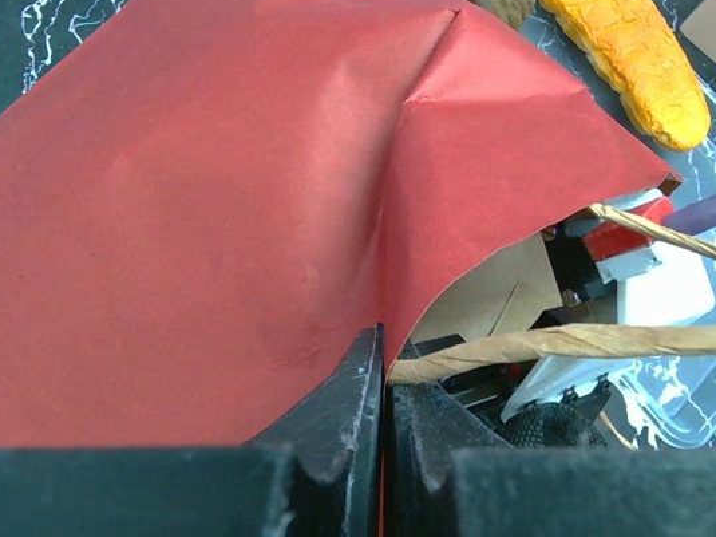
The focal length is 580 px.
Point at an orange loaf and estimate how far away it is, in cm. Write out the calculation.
Position in the image: (614, 35)
Opposite edges: (591, 63), (659, 10)
Size in pixels = √((659 − 591)² + (63 − 10)²) = 86 px
Actual size ≈ 6.5 cm
Distance from the camera = focal length × actual size / size in pixels = 580 × 6.5 / 86 = 43.8 cm
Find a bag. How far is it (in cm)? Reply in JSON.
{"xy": [173, 216], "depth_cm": 16.8}
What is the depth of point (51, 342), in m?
0.168
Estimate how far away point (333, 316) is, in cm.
16.1
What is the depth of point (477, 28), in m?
0.175
